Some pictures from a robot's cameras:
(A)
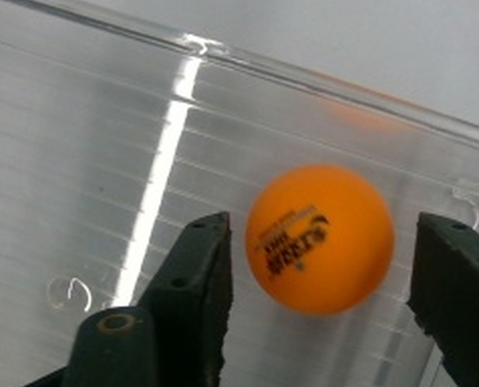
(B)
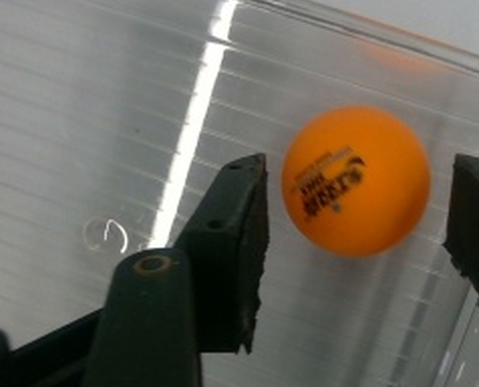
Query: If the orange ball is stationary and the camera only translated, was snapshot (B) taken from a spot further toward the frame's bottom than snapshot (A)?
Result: yes
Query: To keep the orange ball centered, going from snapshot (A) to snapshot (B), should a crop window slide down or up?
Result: up
